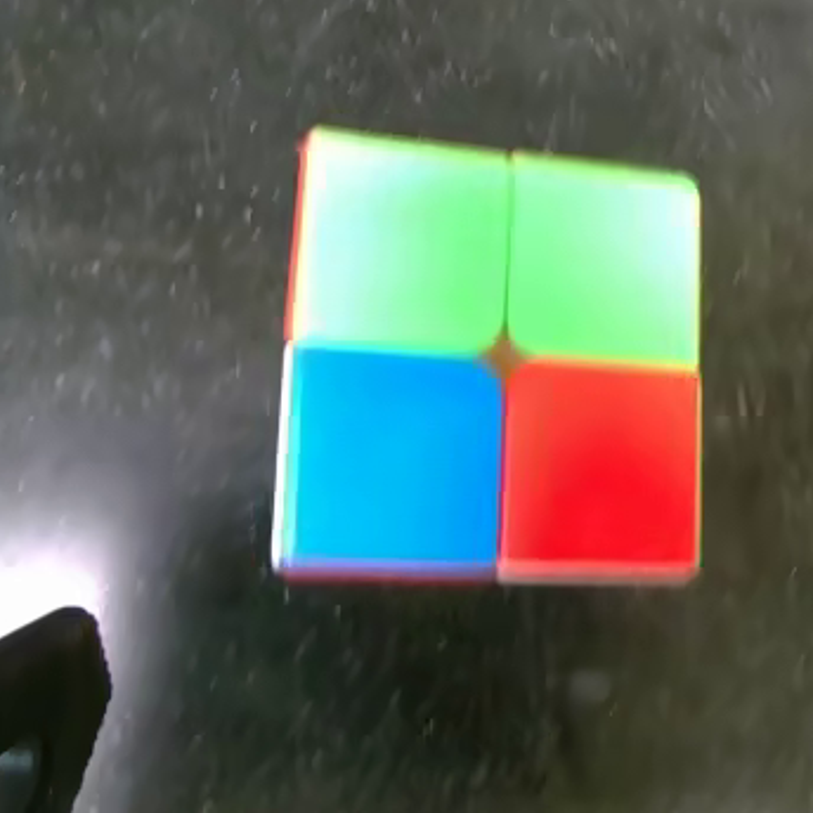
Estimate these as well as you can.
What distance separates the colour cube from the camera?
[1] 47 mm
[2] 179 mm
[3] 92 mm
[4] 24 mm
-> [3]
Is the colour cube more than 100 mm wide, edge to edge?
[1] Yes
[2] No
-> [2]
